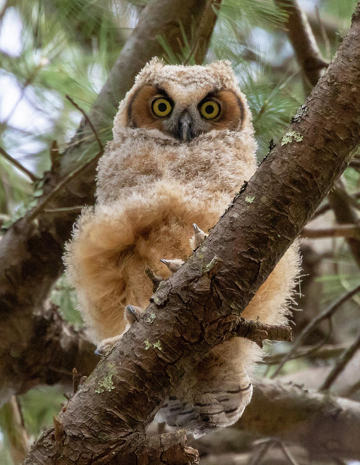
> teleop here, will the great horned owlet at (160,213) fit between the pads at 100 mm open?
No.
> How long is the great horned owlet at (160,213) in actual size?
370 mm.
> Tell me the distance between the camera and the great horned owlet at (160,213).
691 mm.
